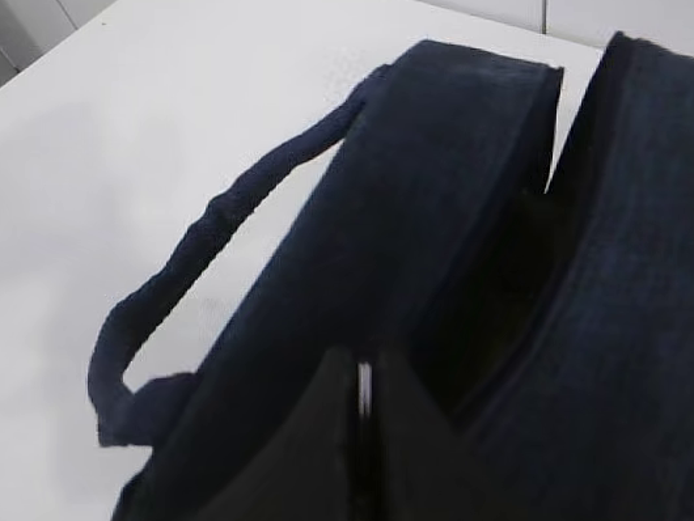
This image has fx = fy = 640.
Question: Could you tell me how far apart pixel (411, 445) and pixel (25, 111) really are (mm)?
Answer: 601 millimetres.

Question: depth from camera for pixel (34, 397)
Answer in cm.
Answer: 40.1 centimetres.

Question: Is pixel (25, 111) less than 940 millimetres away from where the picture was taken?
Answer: Yes.

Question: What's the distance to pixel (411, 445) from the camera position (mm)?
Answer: 83 millimetres.

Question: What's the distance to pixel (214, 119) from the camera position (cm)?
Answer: 51.6 centimetres.

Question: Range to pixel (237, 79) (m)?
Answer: 0.542 metres.

